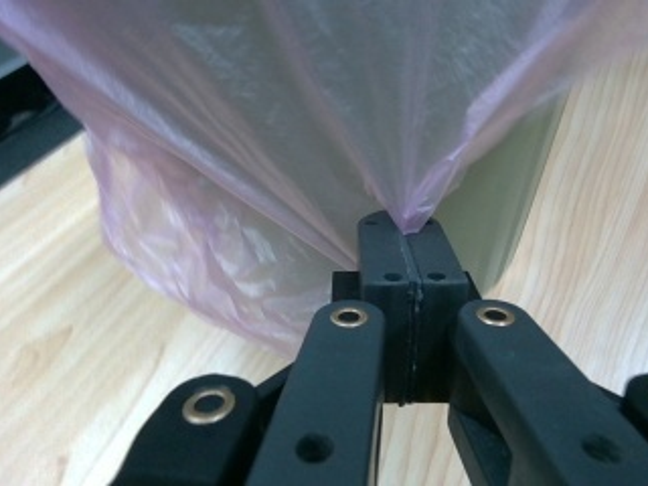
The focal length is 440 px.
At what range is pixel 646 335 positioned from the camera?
0.619 ft

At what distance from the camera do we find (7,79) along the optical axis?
1.831 meters

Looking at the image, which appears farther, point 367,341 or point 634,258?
point 634,258

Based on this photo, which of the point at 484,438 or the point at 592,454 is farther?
the point at 484,438

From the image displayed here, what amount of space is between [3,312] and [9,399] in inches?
2.62

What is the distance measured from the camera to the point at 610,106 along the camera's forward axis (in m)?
0.295

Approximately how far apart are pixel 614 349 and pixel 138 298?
9.93 inches

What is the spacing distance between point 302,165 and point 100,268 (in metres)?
0.219

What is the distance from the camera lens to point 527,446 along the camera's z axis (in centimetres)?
5.0

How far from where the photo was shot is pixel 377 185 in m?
0.116

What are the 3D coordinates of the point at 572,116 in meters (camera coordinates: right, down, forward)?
(0.176, -0.090, 0.296)

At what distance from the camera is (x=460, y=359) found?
0.246 feet

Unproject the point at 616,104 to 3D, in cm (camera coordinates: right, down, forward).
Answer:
(20.9, -9.9, 29.5)

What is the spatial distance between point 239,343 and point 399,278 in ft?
0.529

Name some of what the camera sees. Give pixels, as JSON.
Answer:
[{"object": "bin wall", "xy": [509, 191]}]

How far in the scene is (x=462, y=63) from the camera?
112mm

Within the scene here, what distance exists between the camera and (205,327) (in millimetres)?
242

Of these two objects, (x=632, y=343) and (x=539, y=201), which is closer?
(x=632, y=343)
